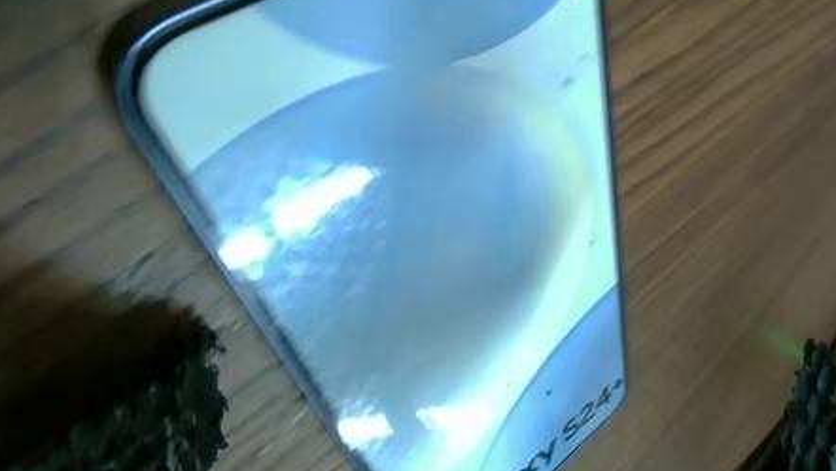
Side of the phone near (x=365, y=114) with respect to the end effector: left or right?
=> Left
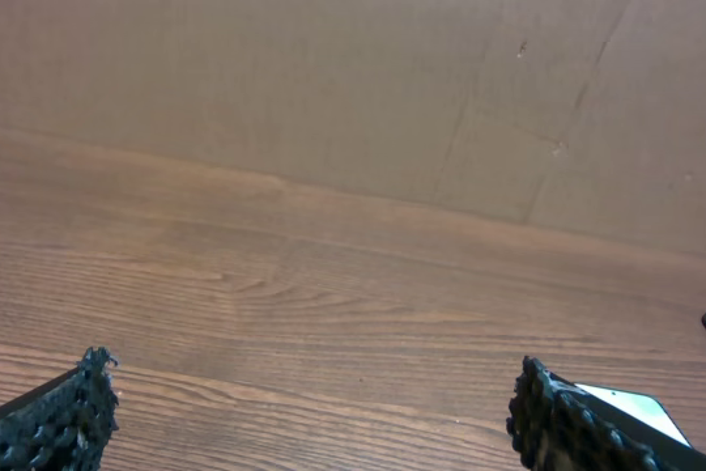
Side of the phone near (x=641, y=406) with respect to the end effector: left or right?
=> Right
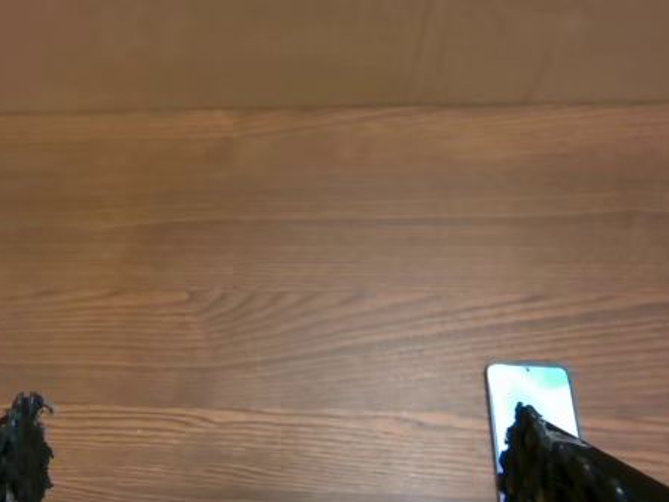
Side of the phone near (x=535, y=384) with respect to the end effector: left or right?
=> Right
